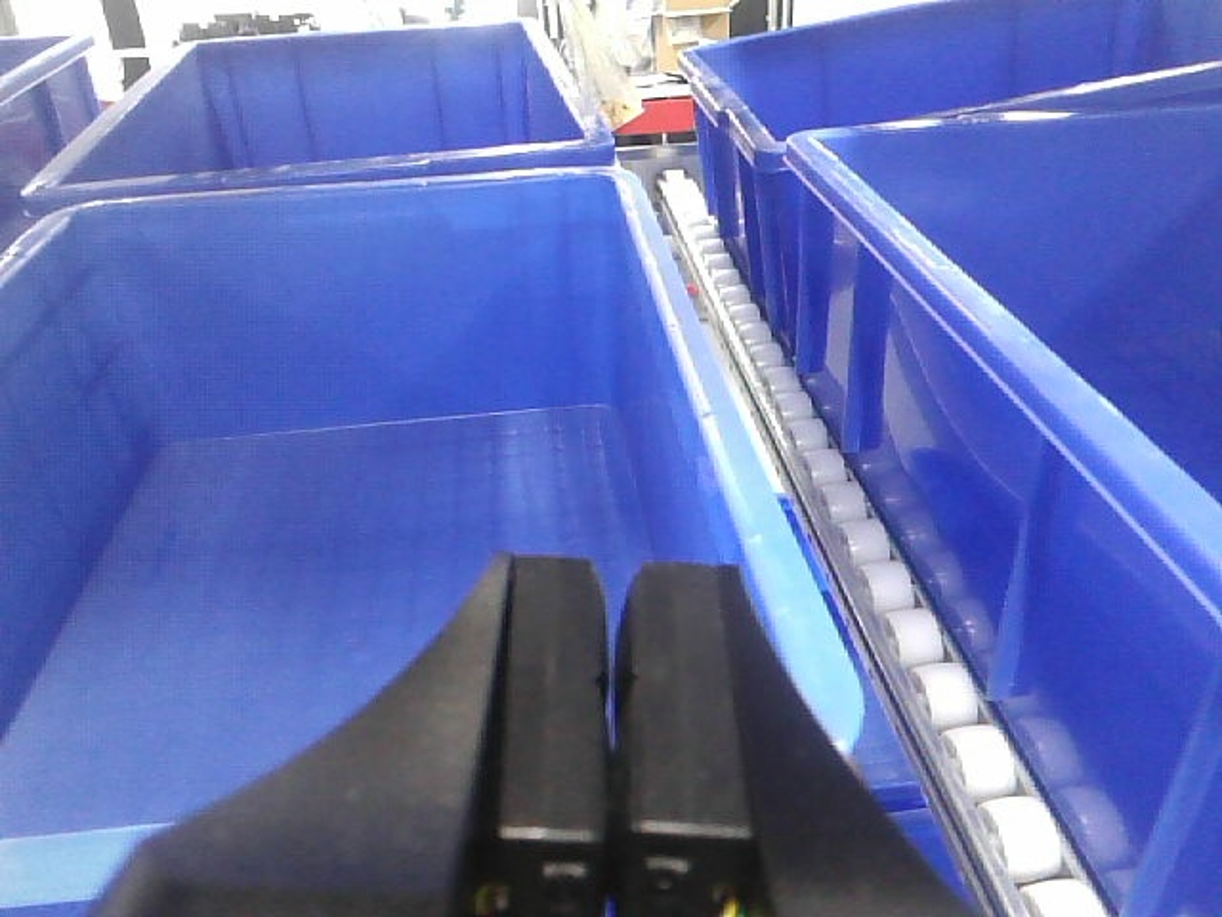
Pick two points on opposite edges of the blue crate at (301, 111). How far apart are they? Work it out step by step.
Physical size ≈ 35.4 cm
Edge pixels: (90, 130), (573, 87)
Size in the image = √((573 − 90)² + (130 − 87)²) = 485 px
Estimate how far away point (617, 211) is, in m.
0.550
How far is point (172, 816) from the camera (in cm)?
37.9
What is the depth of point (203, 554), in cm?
52.3
